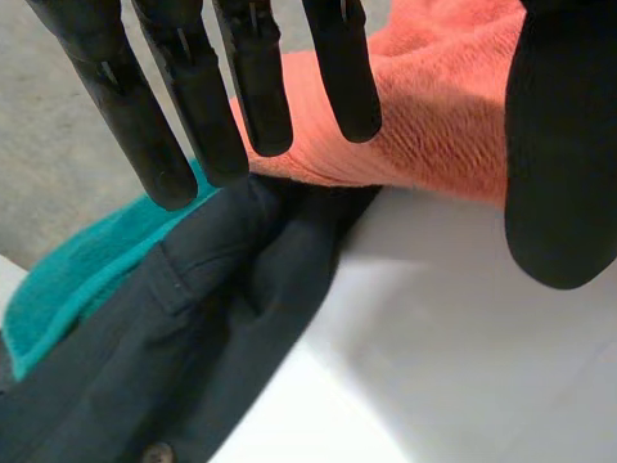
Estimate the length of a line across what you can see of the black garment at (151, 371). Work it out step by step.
True size ~ 8.7 cm
Edges: (98, 312), (218, 446)
Apparent size = sqrt((218 - 98)**2 + (446 - 312)**2) = 180 px
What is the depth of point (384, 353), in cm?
19.0
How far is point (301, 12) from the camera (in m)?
0.596
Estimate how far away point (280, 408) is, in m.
0.218
